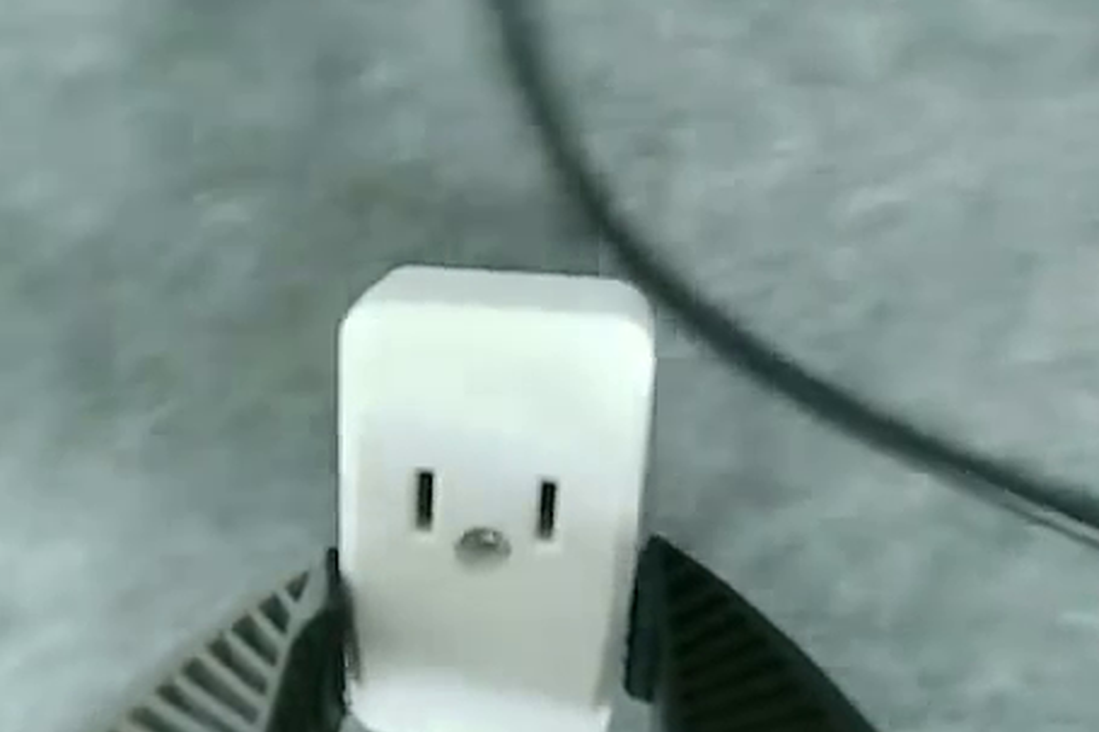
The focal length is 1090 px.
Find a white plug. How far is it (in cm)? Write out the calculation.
Position in the image: (493, 385)
Endpoints: (341, 532), (638, 532)
Size in the image = 638 - 341 = 297 px
Real size ≈ 3.1 cm
Distance from the camera = focal length · real size / size in the image = 1090 · 3.1 / 297 = 11.4 cm
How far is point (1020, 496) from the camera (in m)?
0.13
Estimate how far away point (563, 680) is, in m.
0.12
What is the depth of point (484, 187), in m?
0.13
